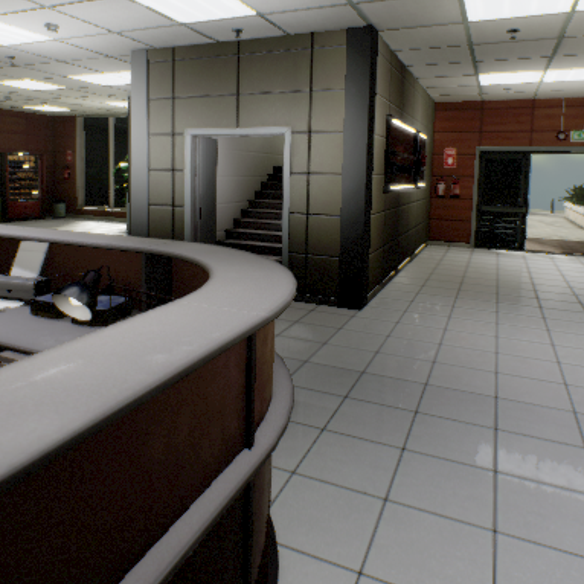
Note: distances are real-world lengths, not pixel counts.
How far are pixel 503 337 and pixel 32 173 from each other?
45.7 feet

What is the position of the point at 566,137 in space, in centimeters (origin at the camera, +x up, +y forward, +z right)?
(324, 995, 572)

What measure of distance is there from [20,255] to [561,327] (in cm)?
534

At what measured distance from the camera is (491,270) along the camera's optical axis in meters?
8.62

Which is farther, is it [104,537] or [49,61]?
[49,61]

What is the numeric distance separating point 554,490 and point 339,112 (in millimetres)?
4250

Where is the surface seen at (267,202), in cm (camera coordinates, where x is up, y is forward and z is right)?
(183, 957, -49)

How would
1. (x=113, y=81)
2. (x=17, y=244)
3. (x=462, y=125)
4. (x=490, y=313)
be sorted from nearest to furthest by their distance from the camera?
(x=17, y=244), (x=490, y=313), (x=113, y=81), (x=462, y=125)

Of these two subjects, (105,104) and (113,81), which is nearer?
(113,81)

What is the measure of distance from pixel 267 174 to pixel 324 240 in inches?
195

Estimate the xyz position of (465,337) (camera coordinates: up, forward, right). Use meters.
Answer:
(-0.42, 5.10, 1.75)

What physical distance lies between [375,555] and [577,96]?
1048 centimetres

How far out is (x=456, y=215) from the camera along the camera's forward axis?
11.1 m

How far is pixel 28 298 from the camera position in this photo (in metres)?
2.93

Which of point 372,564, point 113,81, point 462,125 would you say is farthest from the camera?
point 462,125

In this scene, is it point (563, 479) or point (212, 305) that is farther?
point (563, 479)

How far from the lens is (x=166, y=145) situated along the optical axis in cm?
652

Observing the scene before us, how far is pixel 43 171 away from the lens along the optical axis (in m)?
14.2

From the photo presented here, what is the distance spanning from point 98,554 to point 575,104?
11584 mm

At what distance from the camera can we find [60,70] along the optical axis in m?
7.89

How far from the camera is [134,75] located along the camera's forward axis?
6.45m

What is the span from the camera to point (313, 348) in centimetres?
467

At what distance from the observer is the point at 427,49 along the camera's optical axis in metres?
6.12
